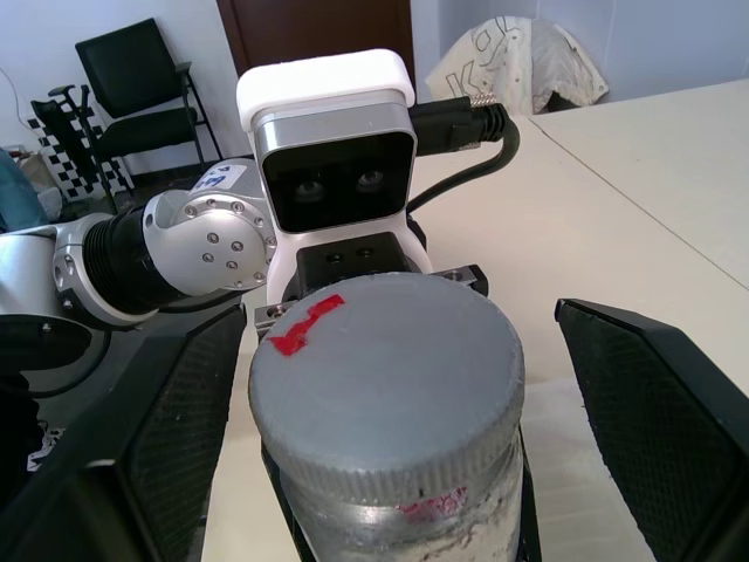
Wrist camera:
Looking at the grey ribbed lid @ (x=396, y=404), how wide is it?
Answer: 4.5 cm.
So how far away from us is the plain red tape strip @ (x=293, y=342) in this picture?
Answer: 8.3 cm.
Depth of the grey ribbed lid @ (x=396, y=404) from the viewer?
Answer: 7.0 cm.
